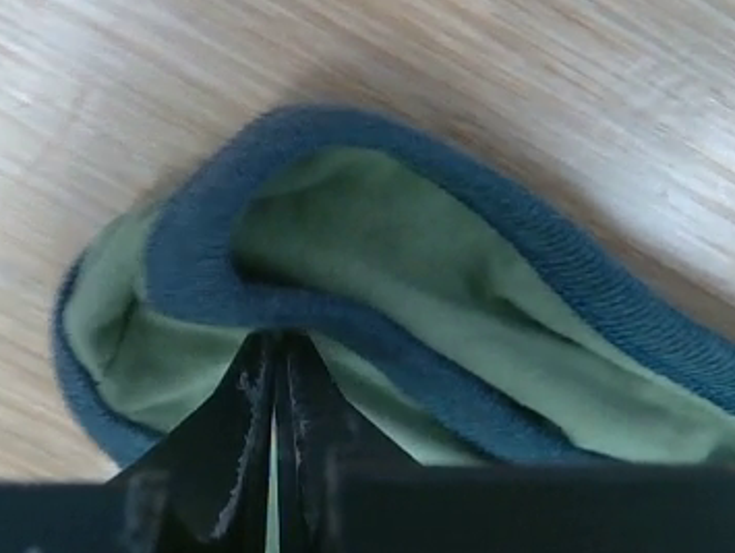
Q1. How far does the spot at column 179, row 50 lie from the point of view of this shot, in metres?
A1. Maybe 0.127 m.

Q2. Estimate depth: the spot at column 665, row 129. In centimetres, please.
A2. It's 12.9 cm away.

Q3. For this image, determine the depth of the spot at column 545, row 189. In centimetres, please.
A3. About 13.5 cm.

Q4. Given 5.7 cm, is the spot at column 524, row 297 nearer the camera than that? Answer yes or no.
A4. no

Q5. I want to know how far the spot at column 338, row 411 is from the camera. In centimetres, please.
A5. Roughly 10.4 cm from the viewpoint.

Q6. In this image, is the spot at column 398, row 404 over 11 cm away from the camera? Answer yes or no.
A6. yes

